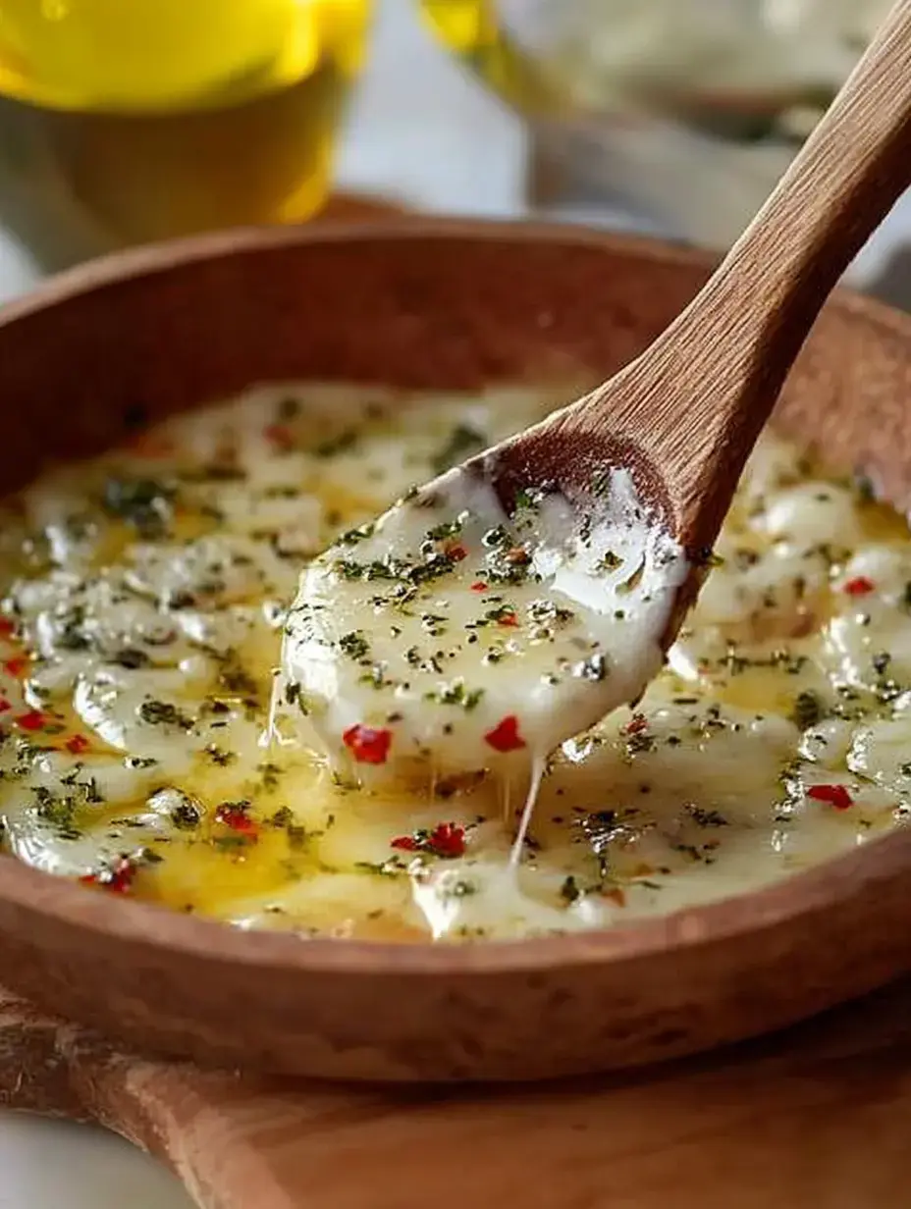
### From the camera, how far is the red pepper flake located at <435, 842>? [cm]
~44.4 centimeters

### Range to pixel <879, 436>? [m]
~0.530 meters

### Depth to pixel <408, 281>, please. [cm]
~55.6 centimeters

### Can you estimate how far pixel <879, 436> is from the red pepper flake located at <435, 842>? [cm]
~13.4 centimeters

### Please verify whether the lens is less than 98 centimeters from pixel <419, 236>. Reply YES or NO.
YES

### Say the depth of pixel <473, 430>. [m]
~0.551 meters

